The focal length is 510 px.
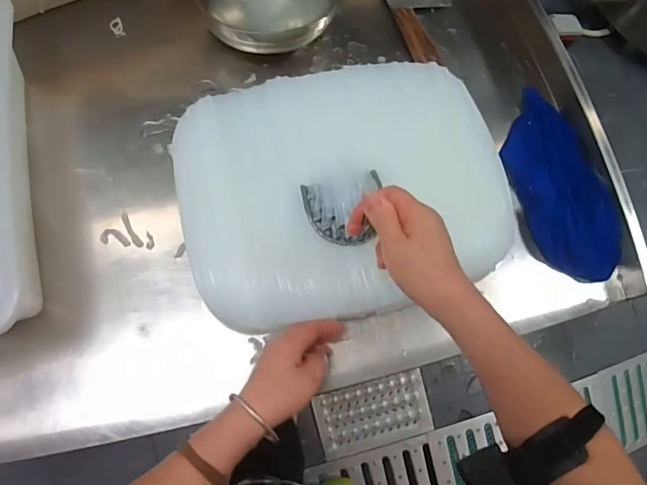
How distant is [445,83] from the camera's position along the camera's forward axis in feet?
1.740

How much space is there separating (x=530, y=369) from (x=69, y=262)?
1.497ft

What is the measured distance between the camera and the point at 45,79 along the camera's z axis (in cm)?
55.4

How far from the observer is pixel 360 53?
0.611 metres

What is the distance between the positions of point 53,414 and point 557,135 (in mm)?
682

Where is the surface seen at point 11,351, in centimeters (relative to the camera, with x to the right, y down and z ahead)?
(-34.0, 10.9, 46.6)

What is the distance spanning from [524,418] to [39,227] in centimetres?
51.8

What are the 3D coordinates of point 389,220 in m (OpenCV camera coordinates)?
(0.050, -0.017, 0.386)

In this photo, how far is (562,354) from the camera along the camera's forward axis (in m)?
1.319

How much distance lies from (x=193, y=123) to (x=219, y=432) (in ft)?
1.001

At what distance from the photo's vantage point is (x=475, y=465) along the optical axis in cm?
31.5

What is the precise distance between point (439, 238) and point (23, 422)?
0.454 m

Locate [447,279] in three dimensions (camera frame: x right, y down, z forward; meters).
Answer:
(0.090, 0.026, 0.358)

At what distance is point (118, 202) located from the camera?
52.3cm

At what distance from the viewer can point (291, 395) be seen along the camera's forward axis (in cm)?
40.4

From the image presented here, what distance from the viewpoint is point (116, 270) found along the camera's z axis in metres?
0.500

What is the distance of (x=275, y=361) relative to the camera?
0.423m
